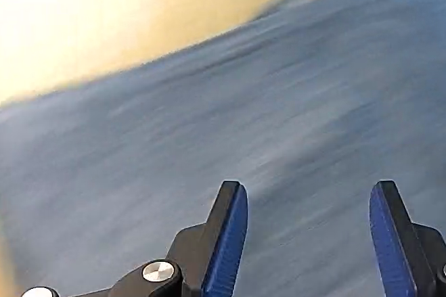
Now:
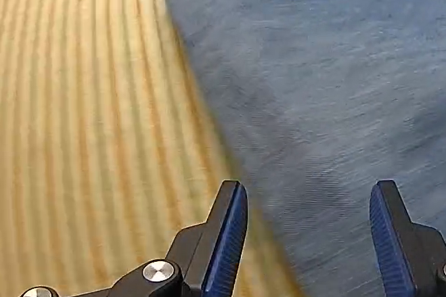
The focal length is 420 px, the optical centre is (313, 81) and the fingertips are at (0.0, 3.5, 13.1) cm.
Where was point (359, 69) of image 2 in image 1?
[122, 229]
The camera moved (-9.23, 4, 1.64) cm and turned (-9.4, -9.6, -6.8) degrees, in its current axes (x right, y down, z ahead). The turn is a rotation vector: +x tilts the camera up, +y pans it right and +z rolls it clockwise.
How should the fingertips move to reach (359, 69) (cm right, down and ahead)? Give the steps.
In image 1: (122, 229)
Lens distortion: too large to triangulate
Depth: about 19.9 cm
Right of the camera = (x - centre x) * depth / focal length = (359 - 313) * 19.9 / 420 = 2.2 cm
Down from the camera = (y - centre y) * depth / focal length = (69 - 81) * 19.9 / 420 = -0.6 cm
From the fingertips = (right, down, depth) - fingertips = (2.2, -0.6, 19.9) - (0.0, 3.5, 13.1) = (2.2, -4.1, 6.8) cm
If I closed now, would that point be between the fingertips? no
